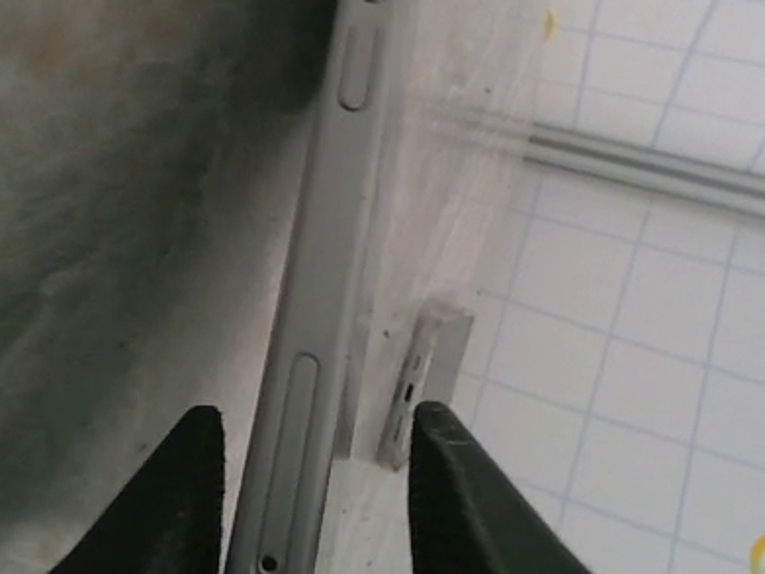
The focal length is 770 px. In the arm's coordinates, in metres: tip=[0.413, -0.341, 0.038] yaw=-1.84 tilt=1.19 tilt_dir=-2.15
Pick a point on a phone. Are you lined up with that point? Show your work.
Phone: at (351, 159)
Spot straight below the gripper: (117, 367)
Error right in the picture: about 0.020 m
Error up in the picture: about 0.030 m
Picture right, in the arm's axes = (cos(yaw), sin(yaw)) = (cos(-1.84), sin(-1.84)) = (-0.266, -0.964)
Picture up, in the arm's axes = (-sin(yaw), cos(yaw)) = (0.964, -0.266)
Move = error right * picture right + error up * picture up = 0.020 * (-0.266, -0.964) + 0.030 * (0.964, -0.266) = (0.024, -0.027) m
Goal = tip + move = (0.413, -0.341) + (0.024, -0.027) = (0.437, -0.368) m
Length of the move = sqrt(0.024^2 + (-0.027)^2) = 0.036 m
Lined up (within 0.02 m)? 0.036 >= 0.02, so no
